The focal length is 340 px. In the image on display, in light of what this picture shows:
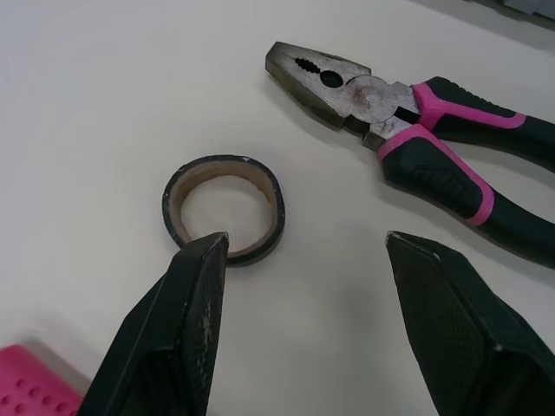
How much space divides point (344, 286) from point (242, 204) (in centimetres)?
4.8

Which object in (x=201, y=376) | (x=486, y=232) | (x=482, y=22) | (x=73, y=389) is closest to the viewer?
(x=201, y=376)

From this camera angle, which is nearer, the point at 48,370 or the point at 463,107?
the point at 48,370

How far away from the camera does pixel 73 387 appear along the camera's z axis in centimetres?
11.3

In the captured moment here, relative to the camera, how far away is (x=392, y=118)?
0.136 metres

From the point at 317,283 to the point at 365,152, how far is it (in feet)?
0.192

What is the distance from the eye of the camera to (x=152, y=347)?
58 mm

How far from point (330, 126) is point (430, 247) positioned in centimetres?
8.0

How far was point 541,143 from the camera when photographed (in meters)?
0.132

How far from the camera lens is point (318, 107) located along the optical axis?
138mm

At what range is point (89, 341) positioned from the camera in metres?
0.117

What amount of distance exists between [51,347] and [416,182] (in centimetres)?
14.2

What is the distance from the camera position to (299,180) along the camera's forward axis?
0.135 metres

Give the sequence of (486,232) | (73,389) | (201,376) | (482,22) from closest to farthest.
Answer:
(201,376), (73,389), (486,232), (482,22)

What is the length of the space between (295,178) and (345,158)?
2.3cm

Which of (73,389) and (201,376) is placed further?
(73,389)

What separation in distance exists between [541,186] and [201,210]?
0.139 metres

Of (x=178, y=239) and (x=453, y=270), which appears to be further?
(x=178, y=239)

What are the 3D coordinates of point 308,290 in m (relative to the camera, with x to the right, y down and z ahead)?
(0.009, 0.028, 0.117)

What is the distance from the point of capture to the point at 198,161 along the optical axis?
0.128 meters

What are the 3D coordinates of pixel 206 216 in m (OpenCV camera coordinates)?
(-0.028, 0.002, 0.129)

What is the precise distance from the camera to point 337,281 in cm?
12.0

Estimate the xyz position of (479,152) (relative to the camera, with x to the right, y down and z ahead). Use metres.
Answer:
(0.085, -0.025, 0.145)
